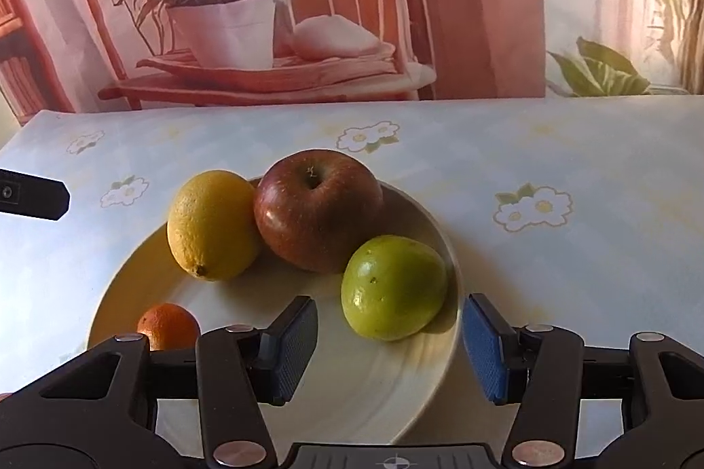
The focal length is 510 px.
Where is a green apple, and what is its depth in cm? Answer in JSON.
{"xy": [396, 286], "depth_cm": 21.7}
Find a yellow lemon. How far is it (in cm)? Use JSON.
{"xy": [213, 233], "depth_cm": 25.6}
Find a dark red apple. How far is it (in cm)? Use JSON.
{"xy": [317, 210], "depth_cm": 24.4}
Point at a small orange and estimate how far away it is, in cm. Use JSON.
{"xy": [167, 324], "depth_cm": 20.0}
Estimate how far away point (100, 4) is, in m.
0.54
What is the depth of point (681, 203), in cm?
27.6
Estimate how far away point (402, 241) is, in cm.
22.8
